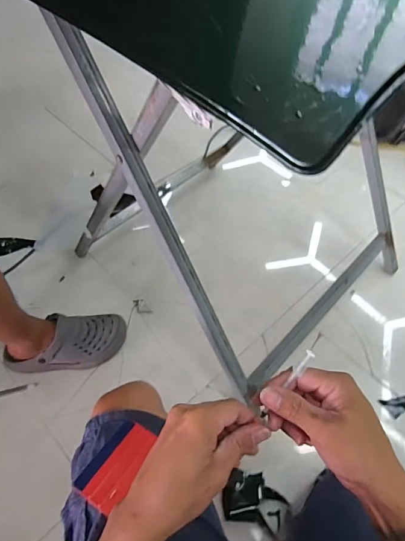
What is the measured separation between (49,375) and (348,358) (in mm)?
694

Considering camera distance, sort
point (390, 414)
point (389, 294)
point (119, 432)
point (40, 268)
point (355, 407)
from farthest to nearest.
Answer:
point (389, 294) → point (40, 268) → point (390, 414) → point (119, 432) → point (355, 407)

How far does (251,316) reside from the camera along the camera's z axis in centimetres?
100.0

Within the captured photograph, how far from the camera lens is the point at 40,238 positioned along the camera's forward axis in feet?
3.722

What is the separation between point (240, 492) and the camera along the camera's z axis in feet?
2.371

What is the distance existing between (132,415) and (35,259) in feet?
2.281

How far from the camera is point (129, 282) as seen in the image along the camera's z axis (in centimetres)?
103.5

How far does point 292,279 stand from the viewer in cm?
109.4

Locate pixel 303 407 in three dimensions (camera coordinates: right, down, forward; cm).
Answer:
(7.9, 10.7, 30.2)

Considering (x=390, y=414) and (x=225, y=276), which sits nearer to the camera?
(x=390, y=414)

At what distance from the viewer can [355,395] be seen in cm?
30.3

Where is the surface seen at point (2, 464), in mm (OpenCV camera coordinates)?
(-399, 385, 782)

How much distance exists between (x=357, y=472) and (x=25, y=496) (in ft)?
2.334

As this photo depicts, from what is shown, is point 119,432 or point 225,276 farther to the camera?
point 225,276

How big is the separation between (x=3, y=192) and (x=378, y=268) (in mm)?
1163

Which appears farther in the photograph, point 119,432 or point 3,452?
point 3,452

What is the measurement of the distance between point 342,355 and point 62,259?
770 millimetres

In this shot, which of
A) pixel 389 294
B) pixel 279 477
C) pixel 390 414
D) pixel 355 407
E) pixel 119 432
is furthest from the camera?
pixel 389 294

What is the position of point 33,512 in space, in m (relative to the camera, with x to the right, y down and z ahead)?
(-0.318, 0.456, 0.737)

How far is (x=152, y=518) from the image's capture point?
270 millimetres

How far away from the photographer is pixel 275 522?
719mm

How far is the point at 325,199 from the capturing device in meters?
1.183

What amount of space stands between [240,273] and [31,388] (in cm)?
58.9
